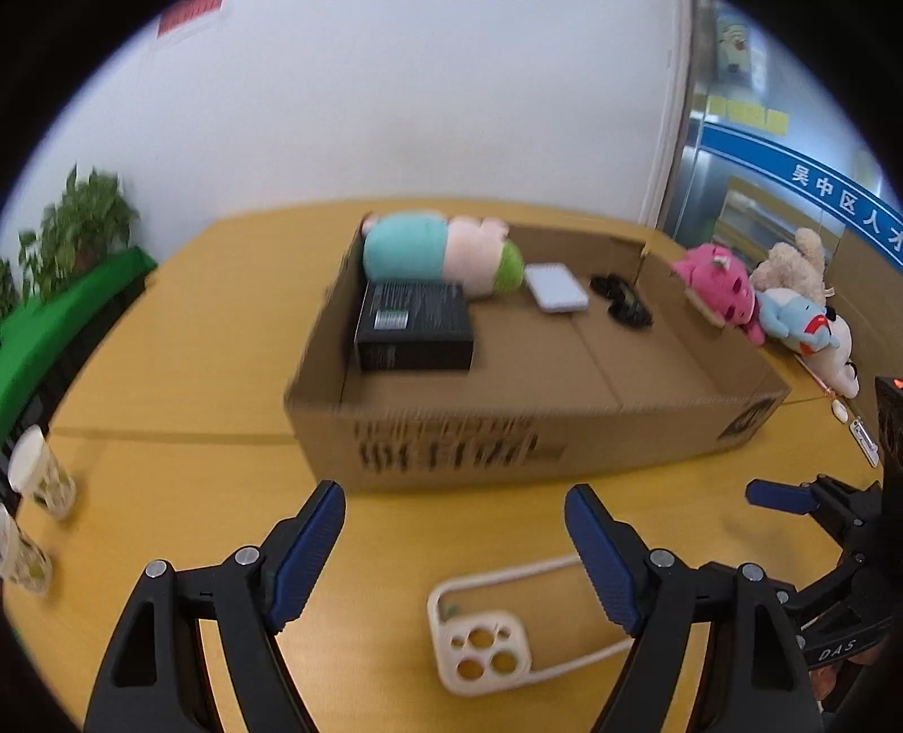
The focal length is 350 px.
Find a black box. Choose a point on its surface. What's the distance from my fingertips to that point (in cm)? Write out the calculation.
Where the fingertips would meet: at (452, 480), depth ≈ 13.1 cm
Black box: at (409, 324), depth ≈ 29.3 cm
Ahead = object depth − fingertip depth = 29.3 − 13.1 = 16.2 cm
Right of the fingertips ≈ -3.8 cm
Down from the fingertips ≈ -9.1 cm
Total distance = √(ahead² + right² + down²) = √(16.2² + (-3.8)² + (-9.1)²) = 19.0 cm
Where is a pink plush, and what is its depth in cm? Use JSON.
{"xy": [710, 268], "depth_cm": 44.1}
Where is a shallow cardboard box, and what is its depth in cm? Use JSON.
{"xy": [565, 395], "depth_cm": 30.9}
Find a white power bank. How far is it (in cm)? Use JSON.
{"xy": [556, 291], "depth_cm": 40.8}
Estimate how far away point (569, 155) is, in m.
0.769
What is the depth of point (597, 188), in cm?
84.4
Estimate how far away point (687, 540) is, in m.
0.211
